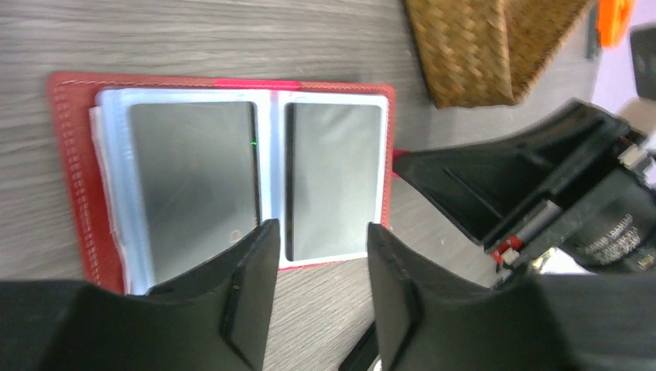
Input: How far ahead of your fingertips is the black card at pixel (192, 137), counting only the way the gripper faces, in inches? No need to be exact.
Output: 1 inch from the fingertips.
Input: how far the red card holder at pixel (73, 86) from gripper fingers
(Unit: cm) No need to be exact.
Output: About 11 centimeters straight-line.
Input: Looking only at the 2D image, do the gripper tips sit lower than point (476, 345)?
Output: No.
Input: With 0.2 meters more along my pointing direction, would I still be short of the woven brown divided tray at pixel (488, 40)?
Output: no
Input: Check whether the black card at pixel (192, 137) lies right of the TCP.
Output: no
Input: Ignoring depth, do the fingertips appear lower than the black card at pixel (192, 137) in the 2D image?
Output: Yes.
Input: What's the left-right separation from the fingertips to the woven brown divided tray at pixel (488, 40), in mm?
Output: It's 99 millimeters right.
